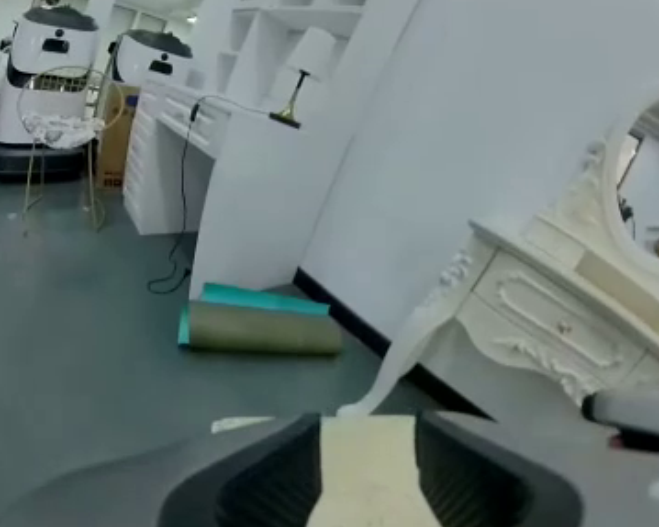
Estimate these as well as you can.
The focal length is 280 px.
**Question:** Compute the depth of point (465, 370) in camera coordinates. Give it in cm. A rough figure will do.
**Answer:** Depth: 96 centimetres.

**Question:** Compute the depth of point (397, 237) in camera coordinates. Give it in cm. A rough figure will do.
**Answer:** Depth: 108 centimetres.

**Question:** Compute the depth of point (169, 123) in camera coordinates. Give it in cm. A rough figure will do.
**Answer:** Depth: 95 centimetres.

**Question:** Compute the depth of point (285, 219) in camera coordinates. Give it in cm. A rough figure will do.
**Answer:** Depth: 116 centimetres.

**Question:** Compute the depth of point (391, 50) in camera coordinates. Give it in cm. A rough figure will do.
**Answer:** Depth: 98 centimetres.

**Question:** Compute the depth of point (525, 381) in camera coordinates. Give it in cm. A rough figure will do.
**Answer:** Depth: 82 centimetres.

